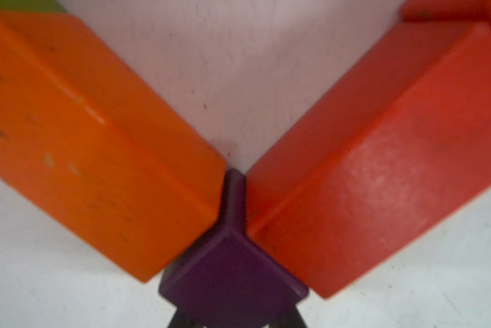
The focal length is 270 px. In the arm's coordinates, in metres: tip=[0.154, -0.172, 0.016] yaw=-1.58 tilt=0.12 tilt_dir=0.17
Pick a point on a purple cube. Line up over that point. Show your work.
Purple cube: at (232, 287)
Where the gripper would land: (233, 292)
Offset right in the picture ≈ 0.000 m
Offset up in the picture ≈ 0.025 m
Picture right, in the arm's axes = (cos(yaw), sin(yaw)) = (cos(-1.58), sin(-1.58)) = (-0.009, -1.000)
Picture up, in the arm's axes = (-sin(yaw), cos(yaw)) = (1.000, -0.009)
Move = offset right × picture right + offset up × picture up = 0.000 × (-0.009, -1.000) + 0.025 × (1.000, -0.009) = (0.025, 0.000) m
Goal = tip + move = (0.154, -0.172) + (0.025, 0.000) = (0.179, -0.172) m
Distance to move = √(0.025² + 0.000²) = 0.025 m
Lined up before the move (within 0.02 m)? 0.025 ≥ 0.02, so no
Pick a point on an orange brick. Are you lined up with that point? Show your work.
Orange brick: at (74, 139)
Where the gripper would land: (233, 292)
Offset right in the picture ≈ -0.033 m
Offset up in the picture ≈ 0.062 m
Picture right, in the arm's axes = (cos(yaw), sin(yaw)) = (cos(-1.58), sin(-1.58)) = (-0.009, -1.000)
Picture up, in the arm's axes = (-sin(yaw), cos(yaw)) = (1.000, -0.009)
Move = offset right × picture right + offset up × picture up = -0.033 × (-0.009, -1.000) + 0.062 × (1.000, -0.009) = (0.062, 0.032) m
Goal = tip + move = (0.154, -0.172) + (0.062, 0.032) = (0.216, -0.140) m
Distance to move = √(0.062² + 0.032²) = 0.070 m
Lined up (within 0.02 m)? 0.070 ≥ 0.02, so no
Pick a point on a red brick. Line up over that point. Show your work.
Red brick: at (399, 163)
Where the gripper would land: (233, 292)
Offset right in the picture ≈ 0.034 m
Offset up in the picture ≈ 0.057 m
Picture right, in the arm's axes = (cos(yaw), sin(yaw)) = (cos(-1.58), sin(-1.58)) = (-0.009, -1.000)
Picture up, in the arm's axes = (-sin(yaw), cos(yaw)) = (1.000, -0.009)
Move = offset right × picture right + offset up × picture up = 0.034 × (-0.009, -1.000) + 0.057 × (1.000, -0.009) = (0.057, -0.035) m
Goal = tip + move = (0.154, -0.172) + (0.057, -0.035) = (0.211, -0.207) m
Distance to move = √(0.057² + (-0.035)²) = 0.067 m
Lined up before the move (within 0.02 m)? 0.067 ≥ 0.02, so no
